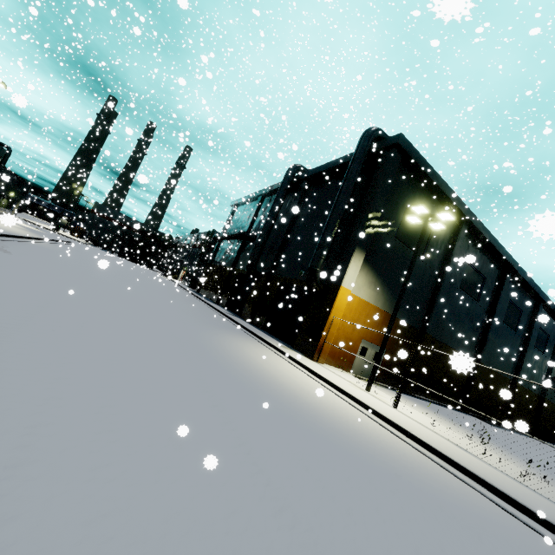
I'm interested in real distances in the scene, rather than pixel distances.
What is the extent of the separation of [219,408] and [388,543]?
3.31 meters

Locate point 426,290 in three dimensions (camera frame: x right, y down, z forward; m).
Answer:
(12.13, 1.03, 22.62)

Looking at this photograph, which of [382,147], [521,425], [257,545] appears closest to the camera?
[257,545]

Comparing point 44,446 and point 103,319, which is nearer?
point 44,446

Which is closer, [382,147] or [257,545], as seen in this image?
[257,545]

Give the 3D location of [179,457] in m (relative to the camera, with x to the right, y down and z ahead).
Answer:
(-1.25, 2.28, 3.52)

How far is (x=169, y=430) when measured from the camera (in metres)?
4.01

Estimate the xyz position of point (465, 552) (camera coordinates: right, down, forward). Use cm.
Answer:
(273, 400, 404)

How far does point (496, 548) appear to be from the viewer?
451 cm

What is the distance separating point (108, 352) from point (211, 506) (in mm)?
4271

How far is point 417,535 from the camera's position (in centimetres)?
398

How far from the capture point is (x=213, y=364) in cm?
838

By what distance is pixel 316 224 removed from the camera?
23531mm

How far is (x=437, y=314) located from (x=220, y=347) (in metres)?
19.3

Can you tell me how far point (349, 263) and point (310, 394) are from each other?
10.0m

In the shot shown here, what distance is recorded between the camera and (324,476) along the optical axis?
14.9ft

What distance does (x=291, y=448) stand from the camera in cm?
502

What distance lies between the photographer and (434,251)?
74.5 ft

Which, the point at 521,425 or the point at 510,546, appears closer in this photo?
the point at 521,425

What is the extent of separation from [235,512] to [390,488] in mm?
3487

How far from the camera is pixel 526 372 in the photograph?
113 feet

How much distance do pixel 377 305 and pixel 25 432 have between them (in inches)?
775

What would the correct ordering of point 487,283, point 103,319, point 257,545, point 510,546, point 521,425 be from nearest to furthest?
point 257,545, point 521,425, point 510,546, point 103,319, point 487,283
